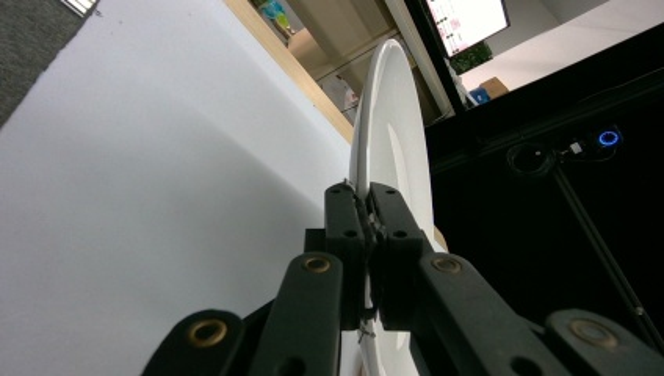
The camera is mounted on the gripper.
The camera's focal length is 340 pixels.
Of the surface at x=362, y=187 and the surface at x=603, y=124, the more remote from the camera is the surface at x=603, y=124.
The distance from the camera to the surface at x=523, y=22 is 240 cm.
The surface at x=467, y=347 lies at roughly 5 cm from the camera.
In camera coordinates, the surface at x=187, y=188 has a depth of 18 cm.
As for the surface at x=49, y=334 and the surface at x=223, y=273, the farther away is the surface at x=223, y=273.
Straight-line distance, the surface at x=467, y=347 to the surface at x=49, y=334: 13 cm.
